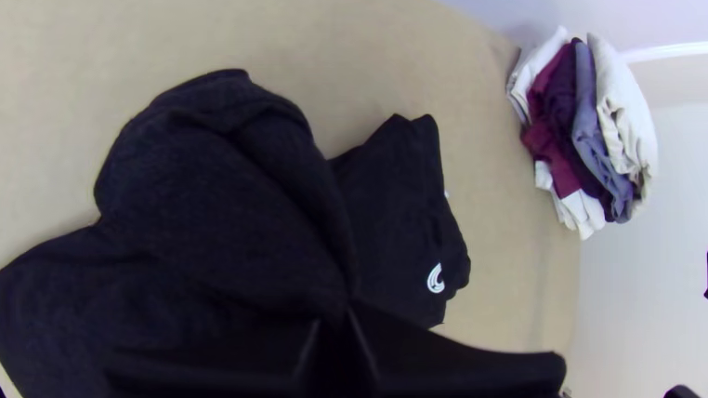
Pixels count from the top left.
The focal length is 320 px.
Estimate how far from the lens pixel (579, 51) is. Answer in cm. 32.3 centimetres.
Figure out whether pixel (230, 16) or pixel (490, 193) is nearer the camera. Pixel (230, 16).
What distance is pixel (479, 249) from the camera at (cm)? 34.3 centimetres.
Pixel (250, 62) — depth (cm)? 21.2 centimetres.
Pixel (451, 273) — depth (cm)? 26.6 centimetres.
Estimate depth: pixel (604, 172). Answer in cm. 34.6 centimetres.
